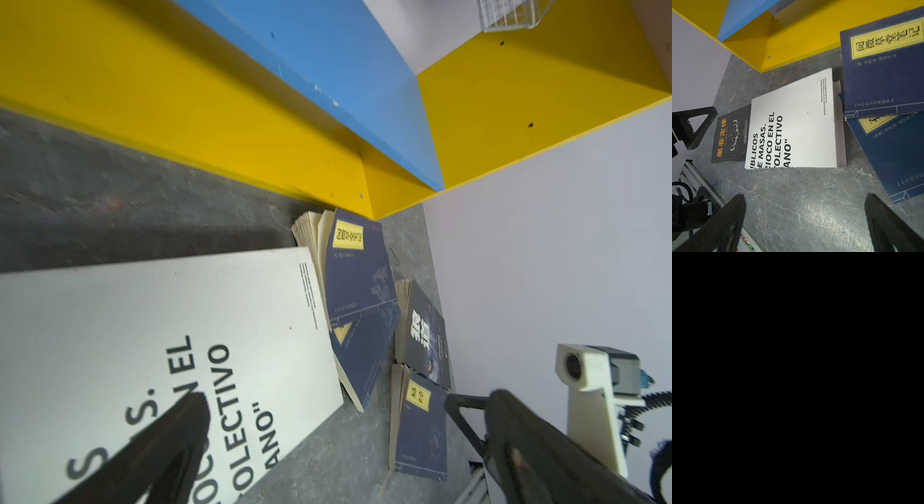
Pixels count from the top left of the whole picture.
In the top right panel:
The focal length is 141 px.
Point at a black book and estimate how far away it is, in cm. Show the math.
Position in the image: (729, 139)
Endpoints: (728, 162), (733, 111)
Apparent size = sqrt((733 - 728)^2 + (162 - 111)^2) = 51 px
Actual size: about 14.8 cm
Depth = focal length * actual size / apparent size = 141 * 14.8 / 51 = 40.9 cm
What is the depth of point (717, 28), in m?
0.334
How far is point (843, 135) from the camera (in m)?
0.244
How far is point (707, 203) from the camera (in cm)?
39.9
